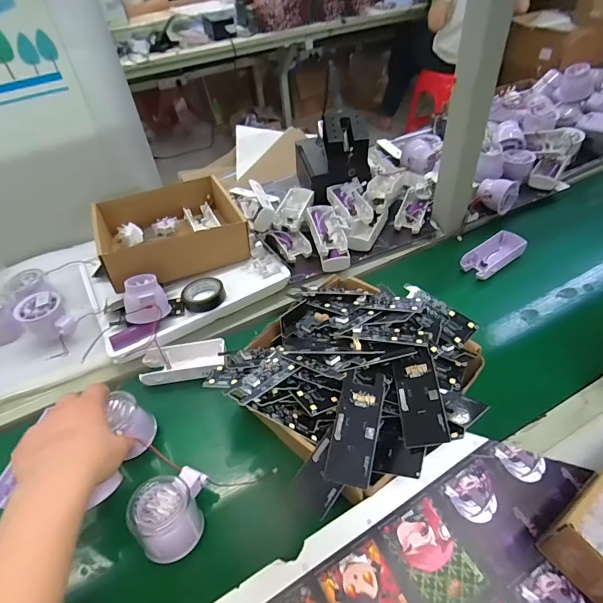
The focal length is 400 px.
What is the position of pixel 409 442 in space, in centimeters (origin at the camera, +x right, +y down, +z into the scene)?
(9.7, 12.6, 36.0)

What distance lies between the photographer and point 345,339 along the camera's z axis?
0.430 m

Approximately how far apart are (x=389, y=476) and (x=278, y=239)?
0.410 meters

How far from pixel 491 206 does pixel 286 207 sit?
349mm

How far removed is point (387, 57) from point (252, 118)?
850 millimetres

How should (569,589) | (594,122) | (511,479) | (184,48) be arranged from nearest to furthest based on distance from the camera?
(569,589) → (511,479) → (594,122) → (184,48)

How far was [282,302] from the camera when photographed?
0.615 m

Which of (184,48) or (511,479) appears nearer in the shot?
(511,479)

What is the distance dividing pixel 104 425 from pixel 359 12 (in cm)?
214.4

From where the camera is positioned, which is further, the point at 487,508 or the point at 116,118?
the point at 116,118

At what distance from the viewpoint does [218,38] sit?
5.899ft

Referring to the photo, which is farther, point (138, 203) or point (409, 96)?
point (409, 96)

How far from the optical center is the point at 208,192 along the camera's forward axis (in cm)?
72.4

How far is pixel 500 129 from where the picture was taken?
29.59 inches

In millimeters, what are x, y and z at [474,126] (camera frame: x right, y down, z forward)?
(241, -243, 558)

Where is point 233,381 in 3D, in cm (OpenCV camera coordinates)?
(-7.2, 8.5, 42.5)

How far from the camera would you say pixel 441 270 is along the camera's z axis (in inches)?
25.85

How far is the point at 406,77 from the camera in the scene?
2.267m

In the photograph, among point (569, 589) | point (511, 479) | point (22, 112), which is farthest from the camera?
point (22, 112)

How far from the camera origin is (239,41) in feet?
5.738

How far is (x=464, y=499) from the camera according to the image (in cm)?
37.6

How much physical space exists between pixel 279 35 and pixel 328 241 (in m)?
1.639

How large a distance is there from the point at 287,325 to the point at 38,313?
1.126 feet
